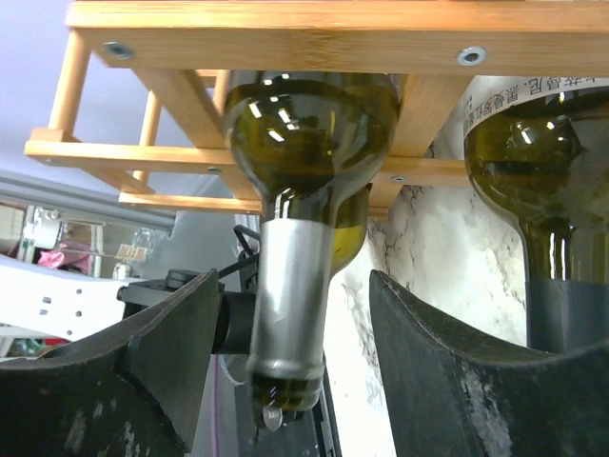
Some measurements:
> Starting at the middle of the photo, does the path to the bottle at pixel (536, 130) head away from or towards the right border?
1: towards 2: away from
1
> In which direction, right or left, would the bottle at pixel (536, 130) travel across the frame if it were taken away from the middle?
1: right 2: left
1
